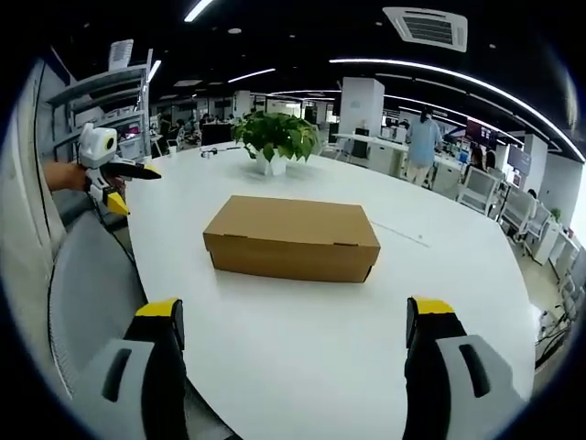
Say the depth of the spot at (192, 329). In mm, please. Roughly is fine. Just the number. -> 229
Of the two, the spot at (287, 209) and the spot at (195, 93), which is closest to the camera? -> spot at (287, 209)
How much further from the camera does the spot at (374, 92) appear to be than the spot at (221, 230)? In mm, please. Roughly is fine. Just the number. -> 4032
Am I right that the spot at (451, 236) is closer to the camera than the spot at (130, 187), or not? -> yes
